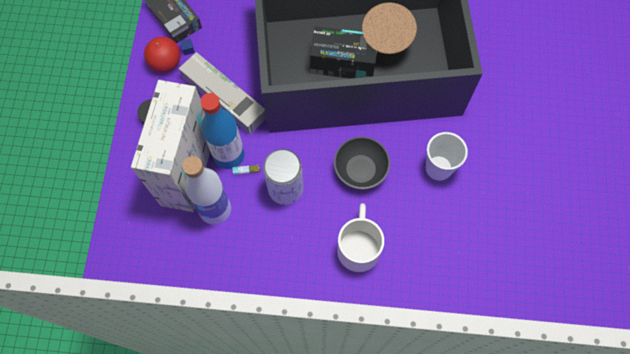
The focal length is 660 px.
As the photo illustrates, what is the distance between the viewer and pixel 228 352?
1357 millimetres

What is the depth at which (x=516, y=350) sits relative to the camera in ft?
2.75

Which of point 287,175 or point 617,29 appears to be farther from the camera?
point 617,29

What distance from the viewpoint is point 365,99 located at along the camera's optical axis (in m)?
1.18

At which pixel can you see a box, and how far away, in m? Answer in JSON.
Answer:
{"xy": [341, 54], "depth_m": 1.251}

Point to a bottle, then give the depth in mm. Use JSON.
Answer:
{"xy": [221, 133], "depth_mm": 1113}

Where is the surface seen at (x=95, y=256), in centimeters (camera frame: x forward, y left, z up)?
(120.0, 39.9, -14.5)

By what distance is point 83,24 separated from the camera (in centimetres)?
231.8

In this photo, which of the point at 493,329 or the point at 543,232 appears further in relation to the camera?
the point at 543,232

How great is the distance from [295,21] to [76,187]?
110.4 cm

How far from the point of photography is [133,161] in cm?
104.1

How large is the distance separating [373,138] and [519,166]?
0.28 meters

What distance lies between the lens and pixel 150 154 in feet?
3.43

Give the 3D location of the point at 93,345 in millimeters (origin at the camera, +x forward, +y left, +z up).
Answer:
(1946, 655, -498)

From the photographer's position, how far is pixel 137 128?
4.218 ft

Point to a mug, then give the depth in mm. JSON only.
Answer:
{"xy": [360, 243], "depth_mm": 1200}

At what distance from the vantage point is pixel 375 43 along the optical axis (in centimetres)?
125.2

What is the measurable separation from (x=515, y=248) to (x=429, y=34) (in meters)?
0.47

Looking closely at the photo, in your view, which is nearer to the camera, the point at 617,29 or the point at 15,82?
the point at 617,29

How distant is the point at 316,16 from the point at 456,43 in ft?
0.98
